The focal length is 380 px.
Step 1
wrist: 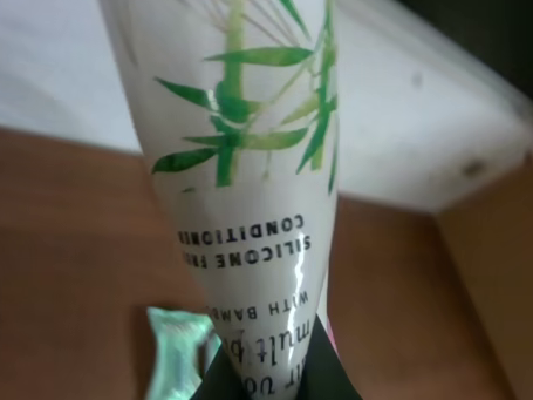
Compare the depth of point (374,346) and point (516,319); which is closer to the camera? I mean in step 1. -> point (374,346)
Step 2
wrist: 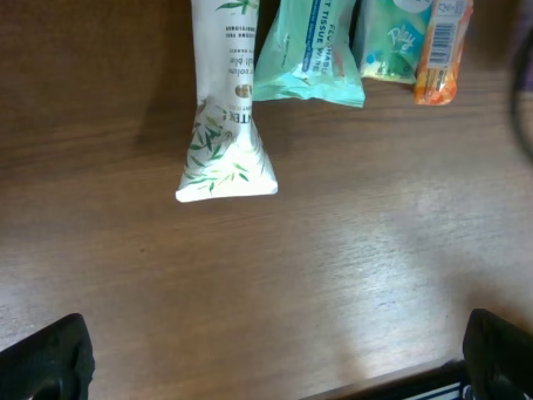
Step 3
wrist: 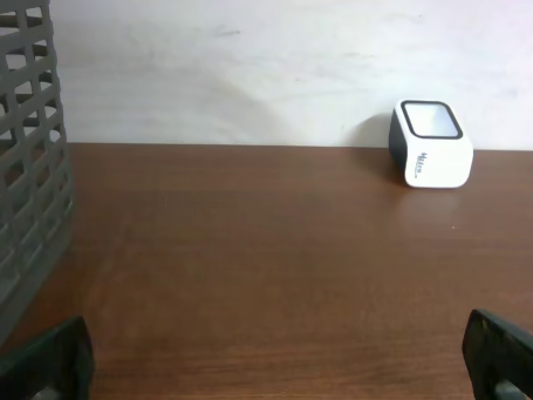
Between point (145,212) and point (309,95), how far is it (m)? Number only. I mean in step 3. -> 0.31
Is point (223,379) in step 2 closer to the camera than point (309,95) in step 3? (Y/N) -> Y
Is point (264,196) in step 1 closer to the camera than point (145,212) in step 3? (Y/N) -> Y
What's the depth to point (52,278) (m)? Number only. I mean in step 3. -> 0.34
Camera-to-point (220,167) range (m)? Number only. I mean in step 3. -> 0.55
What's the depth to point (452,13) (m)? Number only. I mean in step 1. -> 0.54
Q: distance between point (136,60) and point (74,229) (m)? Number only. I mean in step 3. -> 0.28
